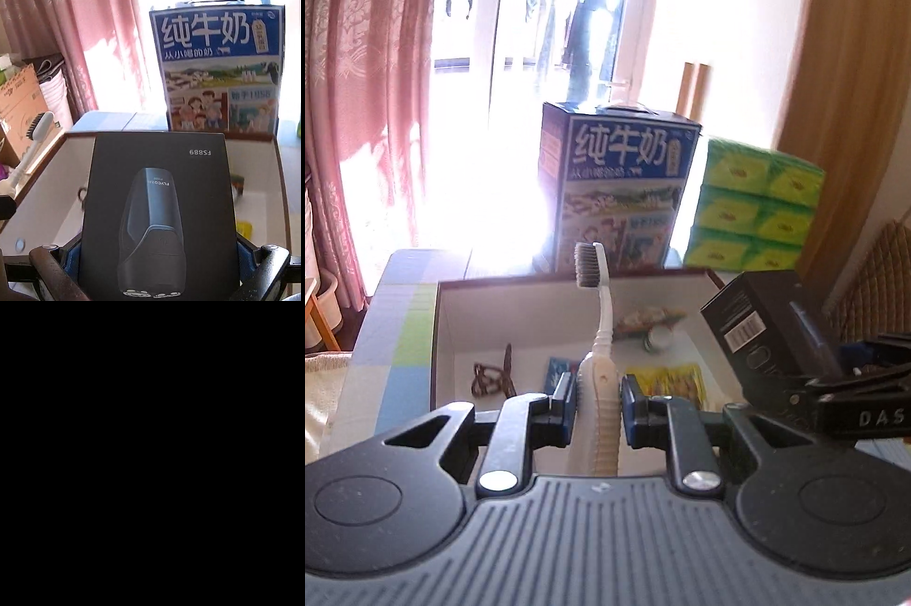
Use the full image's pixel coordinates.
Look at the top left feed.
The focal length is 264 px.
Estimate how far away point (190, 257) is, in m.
0.109
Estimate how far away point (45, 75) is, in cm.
128.5
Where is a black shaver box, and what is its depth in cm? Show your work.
Pixel: (160, 202)
Endpoints: (83, 219), (234, 219)
Size in pixels = 234 − 83 = 151 px
Actual size ≈ 7.0 cm
Distance = focal length × actual size / size in pixels = 264 × 7.0 / 151 = 12.2 cm
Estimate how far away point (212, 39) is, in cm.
38.6
